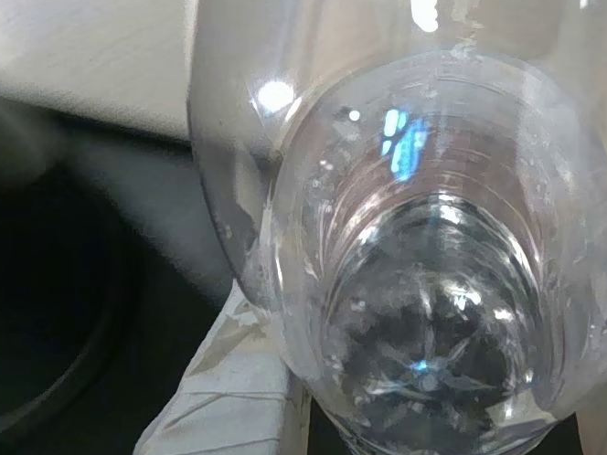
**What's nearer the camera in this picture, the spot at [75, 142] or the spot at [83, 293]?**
That's the spot at [83, 293].

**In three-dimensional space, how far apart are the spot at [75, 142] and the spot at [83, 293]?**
They're about 8.1 cm apart.

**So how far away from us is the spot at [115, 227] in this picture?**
Close to 26.2 cm.

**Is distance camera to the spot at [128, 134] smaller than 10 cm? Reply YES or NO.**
NO.

